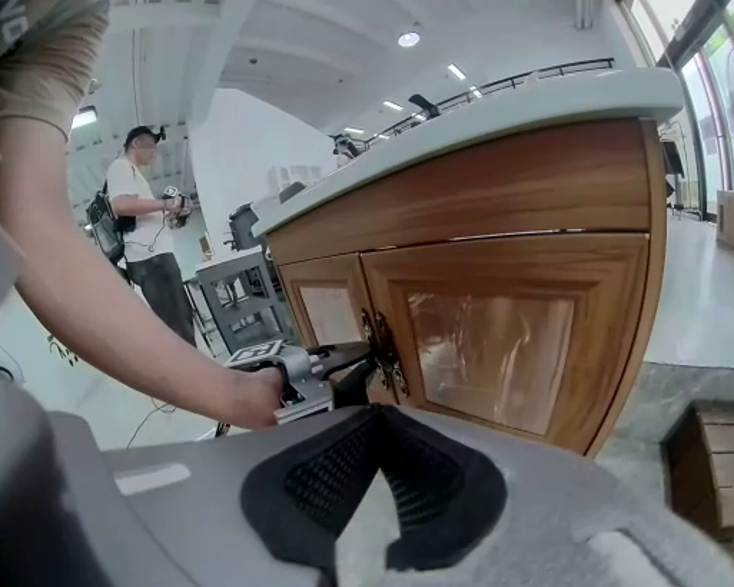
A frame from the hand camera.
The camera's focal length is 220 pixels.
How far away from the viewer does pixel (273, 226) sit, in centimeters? I'd estimate 37 cm.
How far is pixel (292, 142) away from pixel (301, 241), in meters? Best guess: 4.34 m.
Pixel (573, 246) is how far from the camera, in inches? Approximately 5 in.
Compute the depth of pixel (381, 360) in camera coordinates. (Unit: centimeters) Maybe 31 cm.
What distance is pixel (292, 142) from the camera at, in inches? Looks like 138 in.
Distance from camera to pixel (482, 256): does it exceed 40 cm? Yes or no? no
